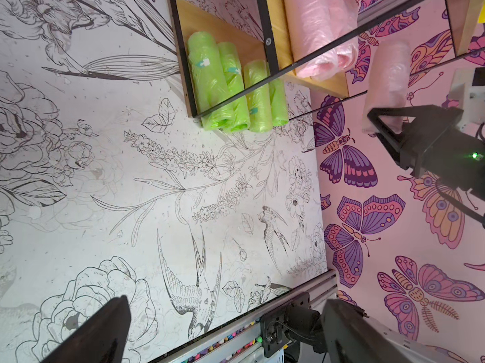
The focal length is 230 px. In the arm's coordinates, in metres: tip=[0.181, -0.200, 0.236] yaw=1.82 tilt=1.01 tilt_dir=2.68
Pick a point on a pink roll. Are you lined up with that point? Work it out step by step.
Pink roll: pixel (306, 21)
Spot straight below the gripper: (79, 267)
Error right in the image ~ 0.160 m
Error up in the image ~ 0.276 m
Image right, in the arm's axes = (cos(yaw), sin(yaw)) = (cos(1.82), sin(1.82)) = (-0.247, 0.969)
Image up, in the arm's axes = (-sin(yaw), cos(yaw)) = (-0.969, -0.247)
Move = error right * image right + error up * image up = 0.160 * (-0.247, 0.969) + 0.276 * (-0.969, -0.247) = (-0.307, 0.087) m
New position = tip + move = (0.181, -0.200) + (-0.307, 0.087) = (-0.126, -0.113) m
Length of the move = sqrt((-0.307)**2 + 0.087**2) = 0.319 m
Lined up (within 0.02 m)? 0.319 >= 0.02, so no
